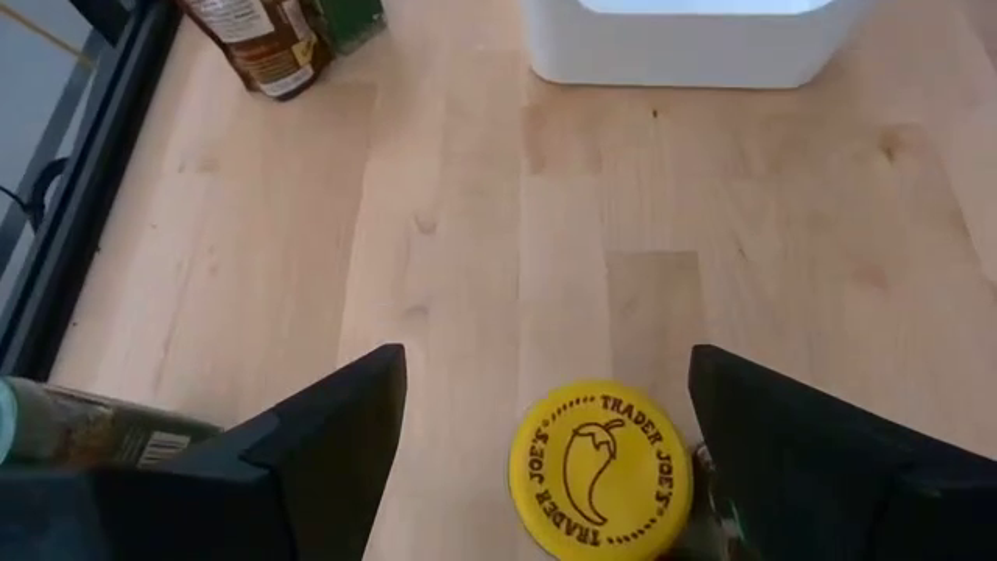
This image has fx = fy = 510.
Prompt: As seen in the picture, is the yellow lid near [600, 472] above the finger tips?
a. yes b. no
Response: b.

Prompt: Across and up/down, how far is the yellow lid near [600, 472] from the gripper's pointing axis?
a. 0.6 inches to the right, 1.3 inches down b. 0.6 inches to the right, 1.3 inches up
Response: a.

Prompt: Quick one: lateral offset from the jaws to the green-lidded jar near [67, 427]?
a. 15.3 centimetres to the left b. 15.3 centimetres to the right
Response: a.

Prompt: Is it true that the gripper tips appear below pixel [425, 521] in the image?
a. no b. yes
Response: a.

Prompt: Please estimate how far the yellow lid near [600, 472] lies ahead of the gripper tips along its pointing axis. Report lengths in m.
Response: 0.009 metres

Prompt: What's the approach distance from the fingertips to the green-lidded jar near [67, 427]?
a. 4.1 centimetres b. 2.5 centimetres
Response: a.

